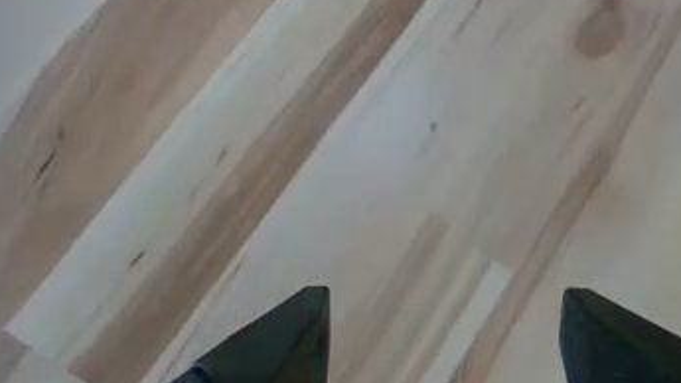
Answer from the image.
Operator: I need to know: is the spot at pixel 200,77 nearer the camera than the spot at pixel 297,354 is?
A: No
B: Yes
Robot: A
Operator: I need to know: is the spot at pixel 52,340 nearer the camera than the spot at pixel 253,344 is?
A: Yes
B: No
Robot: B
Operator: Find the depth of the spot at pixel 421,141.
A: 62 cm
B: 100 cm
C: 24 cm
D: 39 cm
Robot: C
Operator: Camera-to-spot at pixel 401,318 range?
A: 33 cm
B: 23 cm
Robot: B
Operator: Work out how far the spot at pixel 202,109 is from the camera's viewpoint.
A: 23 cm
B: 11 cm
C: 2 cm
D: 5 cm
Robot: A
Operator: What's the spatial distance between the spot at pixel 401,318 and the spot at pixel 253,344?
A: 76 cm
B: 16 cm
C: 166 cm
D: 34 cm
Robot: B
